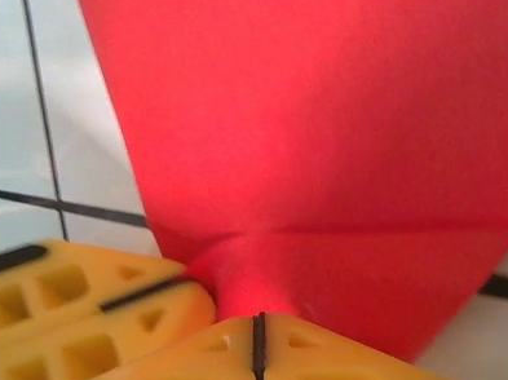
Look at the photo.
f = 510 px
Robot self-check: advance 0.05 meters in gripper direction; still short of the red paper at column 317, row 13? Nope.
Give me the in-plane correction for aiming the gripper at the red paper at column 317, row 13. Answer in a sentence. The horizontal and vertical correction to target the red paper at column 317, row 13 is 0.010 meters to the right and 0.055 meters up.
